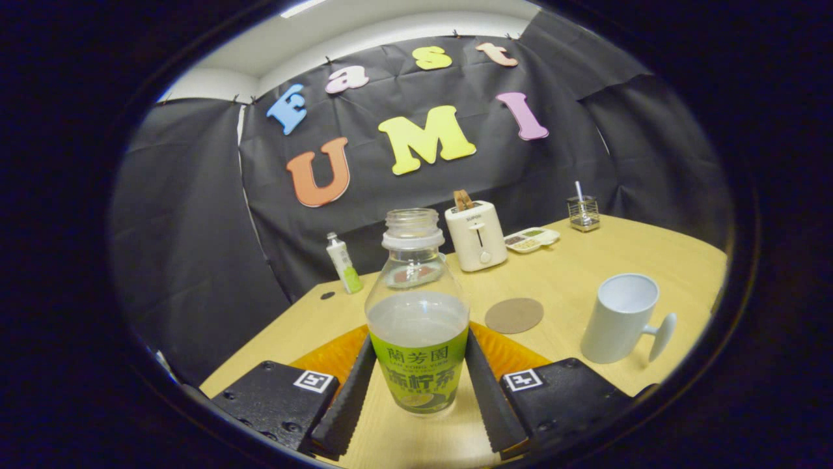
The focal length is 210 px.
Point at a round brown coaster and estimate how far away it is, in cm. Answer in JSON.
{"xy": [513, 316], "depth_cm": 28.4}
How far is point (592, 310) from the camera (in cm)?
21.1
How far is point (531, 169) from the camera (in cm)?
73.2
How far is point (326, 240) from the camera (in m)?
0.78
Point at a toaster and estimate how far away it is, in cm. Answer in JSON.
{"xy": [476, 230], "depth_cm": 46.5}
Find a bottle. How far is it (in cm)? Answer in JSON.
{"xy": [418, 305], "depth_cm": 10.0}
